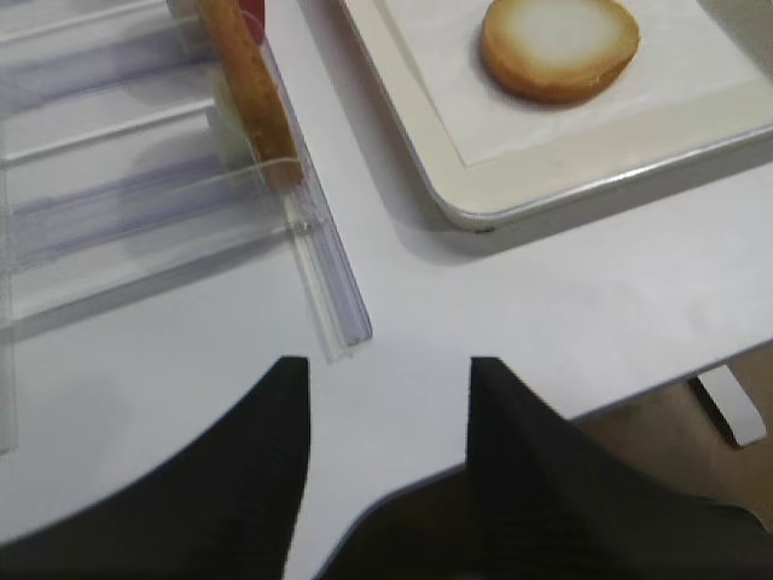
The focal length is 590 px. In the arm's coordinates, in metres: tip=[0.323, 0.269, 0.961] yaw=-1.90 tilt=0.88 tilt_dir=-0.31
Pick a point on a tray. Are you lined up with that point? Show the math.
Tray: pixel (487, 193)
Going straight down, the gripper lands at: (397, 503)
Offset right in the image ≈ 0.054 m
Offset up in the image ≈ 0.162 m
Image right, in the arm's axes = (cos(yaw), sin(yaw)) = (cos(-1.90), sin(-1.90)) = (-0.323, -0.946)
Image up, in the arm's axes = (-sin(yaw), cos(yaw)) = (0.946, -0.323)
Move = offset right · image right + offset up · image up = 0.054 · (-0.323, -0.946) + 0.162 · (0.946, -0.323) = (0.136, -0.103) m
Target = tip + move = (0.323, 0.269) + (0.136, -0.103) = (0.459, 0.166) m
Distance to move = √(0.136² + (-0.103)²) = 0.171 m
Lined up (within 0.02 m)? 0.171 ≥ 0.02, so no
